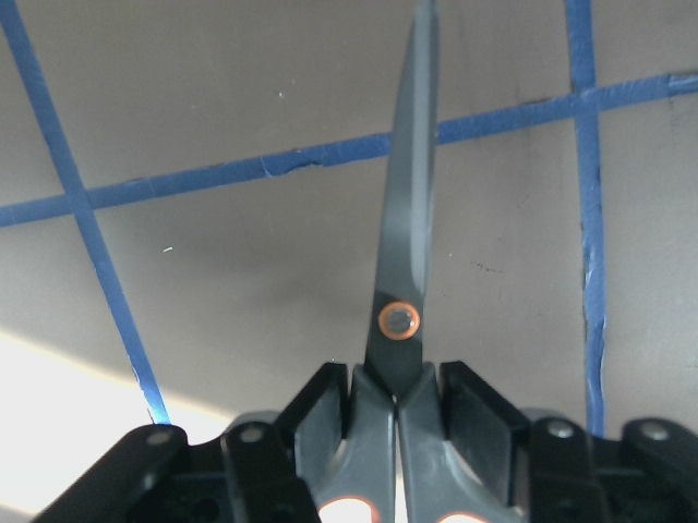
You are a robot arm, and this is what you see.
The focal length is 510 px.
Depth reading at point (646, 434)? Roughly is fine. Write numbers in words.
ten centimetres

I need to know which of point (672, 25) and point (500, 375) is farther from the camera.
point (500, 375)

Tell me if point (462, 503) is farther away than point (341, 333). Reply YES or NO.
NO

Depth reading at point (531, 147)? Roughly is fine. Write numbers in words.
twenty-three centimetres

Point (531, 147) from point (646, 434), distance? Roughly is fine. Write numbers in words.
fifteen centimetres

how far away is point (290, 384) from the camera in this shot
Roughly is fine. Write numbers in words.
twenty-seven centimetres

